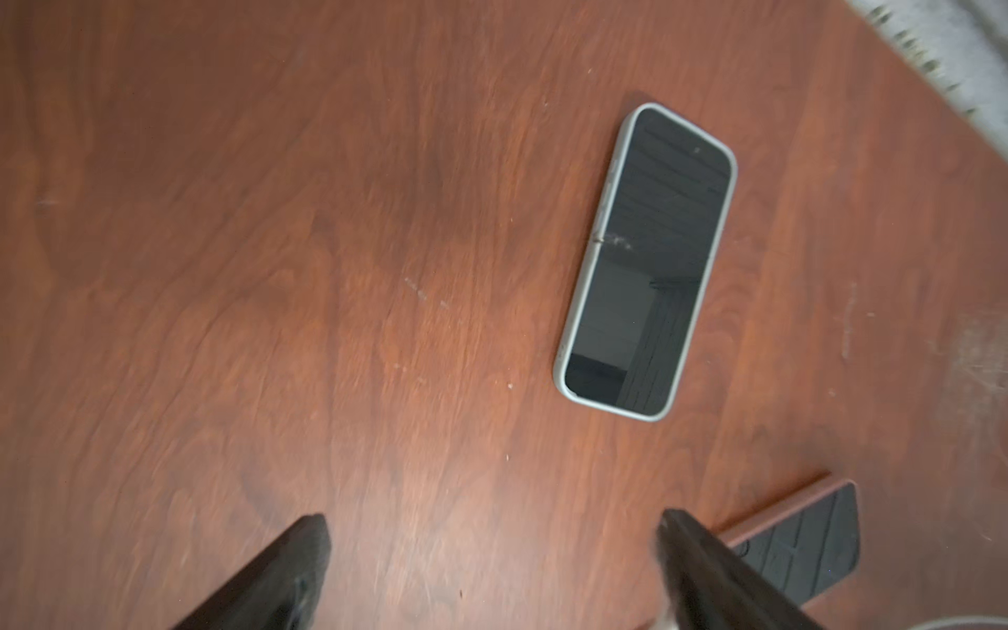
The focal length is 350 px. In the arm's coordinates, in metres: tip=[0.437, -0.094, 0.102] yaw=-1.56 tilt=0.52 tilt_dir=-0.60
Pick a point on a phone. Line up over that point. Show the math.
Phone: pixel (673, 171)
Spot straight below the gripper: (444, 421)
Gap right in the image ~ 0.127 m
Gap up in the image ~ 0.123 m
Image right, in the arm's axes = (cos(yaw), sin(yaw)) = (cos(-1.56), sin(-1.56)) = (0.011, -1.000)
Image up, in the arm's axes = (-sin(yaw), cos(yaw)) = (1.000, 0.011)
Move = gap right * image right + gap up * image up = 0.127 * (0.011, -1.000) + 0.123 * (1.000, 0.011) = (0.124, -0.126) m
Target = tip + move = (0.437, -0.094) + (0.124, -0.126) = (0.561, -0.220) m
Distance to move = sqrt(0.124**2 + (-0.126)**2) = 0.177 m
Lined up before the move (within 0.02 m)? 0.177 >= 0.02, so no
